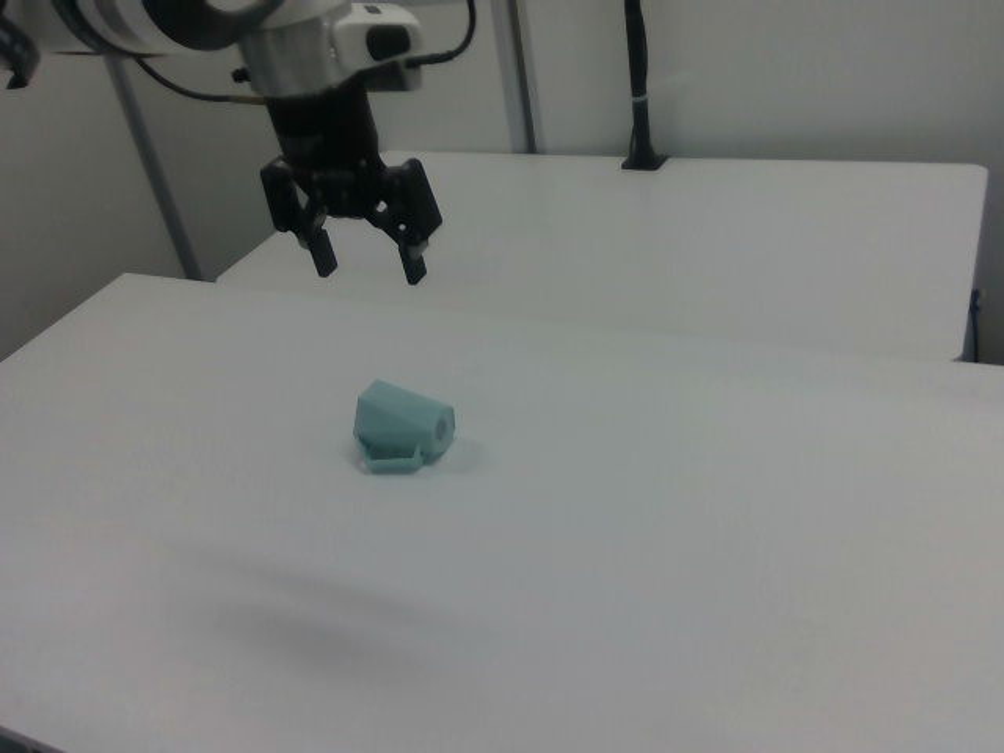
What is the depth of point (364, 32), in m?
0.677
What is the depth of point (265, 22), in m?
0.648
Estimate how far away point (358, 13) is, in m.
0.689
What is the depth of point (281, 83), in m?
0.674
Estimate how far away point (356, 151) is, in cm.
71.8
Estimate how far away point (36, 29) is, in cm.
61.2
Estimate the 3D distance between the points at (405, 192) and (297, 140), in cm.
8.8
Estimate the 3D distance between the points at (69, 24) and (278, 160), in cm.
20.1
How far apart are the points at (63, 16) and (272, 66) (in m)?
0.134
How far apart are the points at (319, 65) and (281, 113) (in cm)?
5.1
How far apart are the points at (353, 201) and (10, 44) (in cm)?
25.3
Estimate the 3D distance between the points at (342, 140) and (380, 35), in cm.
8.0
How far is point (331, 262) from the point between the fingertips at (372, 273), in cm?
4.4
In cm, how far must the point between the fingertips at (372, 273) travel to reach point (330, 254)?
4.5
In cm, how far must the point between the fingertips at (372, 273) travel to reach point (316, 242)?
5.4
